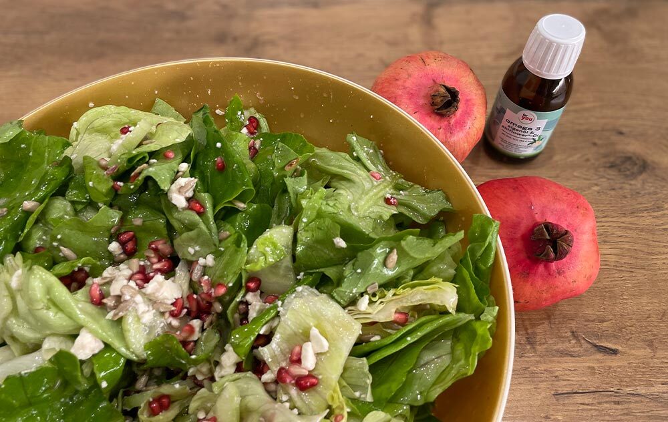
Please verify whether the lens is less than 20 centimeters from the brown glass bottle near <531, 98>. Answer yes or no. No
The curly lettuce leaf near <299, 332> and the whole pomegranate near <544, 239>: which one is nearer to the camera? That's the curly lettuce leaf.
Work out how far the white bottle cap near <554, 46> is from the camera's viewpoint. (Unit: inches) Around 16.1 inches.
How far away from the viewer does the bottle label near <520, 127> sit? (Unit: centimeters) Its depth is about 45.7 centimeters.
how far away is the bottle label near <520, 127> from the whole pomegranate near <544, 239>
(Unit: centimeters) My estimate is 9.1 centimeters.
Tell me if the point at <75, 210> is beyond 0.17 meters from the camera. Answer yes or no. Yes
